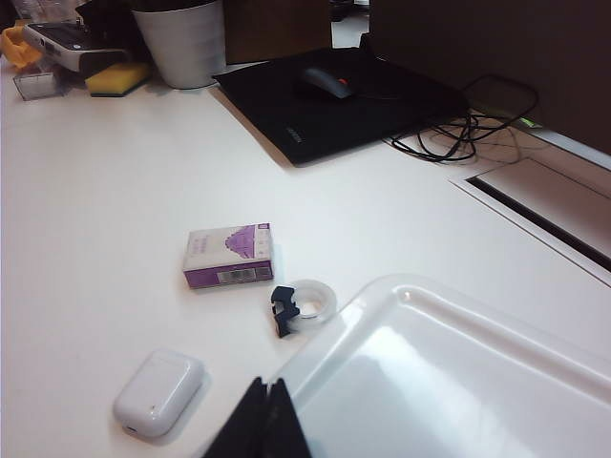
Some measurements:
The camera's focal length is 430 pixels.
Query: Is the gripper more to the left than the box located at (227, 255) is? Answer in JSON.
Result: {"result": false}
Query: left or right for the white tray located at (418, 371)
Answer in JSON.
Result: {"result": "right"}
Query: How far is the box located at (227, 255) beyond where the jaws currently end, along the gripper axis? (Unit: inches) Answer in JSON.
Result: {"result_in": 9.4}
